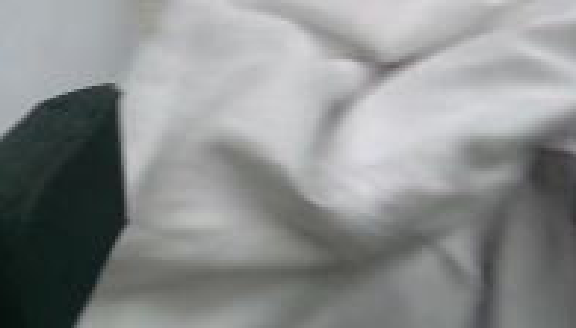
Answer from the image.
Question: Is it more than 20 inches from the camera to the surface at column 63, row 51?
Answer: Nope.

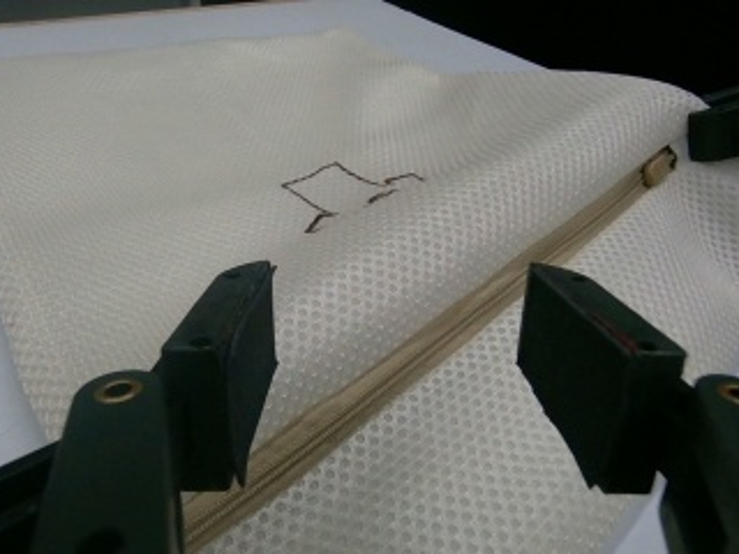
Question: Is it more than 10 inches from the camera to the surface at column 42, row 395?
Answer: Nope.

